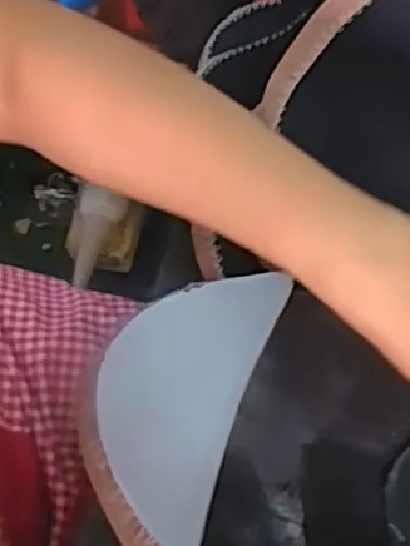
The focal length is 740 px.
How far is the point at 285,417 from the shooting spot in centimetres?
38.8

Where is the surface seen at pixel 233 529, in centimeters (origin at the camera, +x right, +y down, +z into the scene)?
(1.4, 13.0, 38.8)

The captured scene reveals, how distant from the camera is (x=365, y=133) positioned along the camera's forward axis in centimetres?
42.0

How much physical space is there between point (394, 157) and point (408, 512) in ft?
0.627

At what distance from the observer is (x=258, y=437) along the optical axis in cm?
39.5

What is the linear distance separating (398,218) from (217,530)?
185mm

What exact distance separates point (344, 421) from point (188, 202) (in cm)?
13.7

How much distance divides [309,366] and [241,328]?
1.89 inches

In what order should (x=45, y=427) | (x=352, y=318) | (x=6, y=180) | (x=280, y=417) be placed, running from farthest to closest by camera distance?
(x=6, y=180) > (x=45, y=427) > (x=280, y=417) > (x=352, y=318)

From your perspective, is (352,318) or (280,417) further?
(280,417)

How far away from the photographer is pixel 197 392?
0.413m

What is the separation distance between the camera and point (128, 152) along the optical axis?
0.330 m

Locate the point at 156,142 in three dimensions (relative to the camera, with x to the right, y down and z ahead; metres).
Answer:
(-0.021, -0.057, 0.319)

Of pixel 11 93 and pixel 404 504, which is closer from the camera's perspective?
pixel 11 93

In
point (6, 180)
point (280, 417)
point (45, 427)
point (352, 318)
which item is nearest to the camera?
point (352, 318)

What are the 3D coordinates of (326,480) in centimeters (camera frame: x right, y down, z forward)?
(6.2, 10.6, 39.2)

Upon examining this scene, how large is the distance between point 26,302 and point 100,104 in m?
0.260

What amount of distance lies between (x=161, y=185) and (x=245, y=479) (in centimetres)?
16.4

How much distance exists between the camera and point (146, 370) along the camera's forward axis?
0.412 meters

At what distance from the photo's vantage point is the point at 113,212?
1063mm

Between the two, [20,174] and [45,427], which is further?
[20,174]

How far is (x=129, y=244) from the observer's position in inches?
43.86

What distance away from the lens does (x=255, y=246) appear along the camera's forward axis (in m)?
0.324
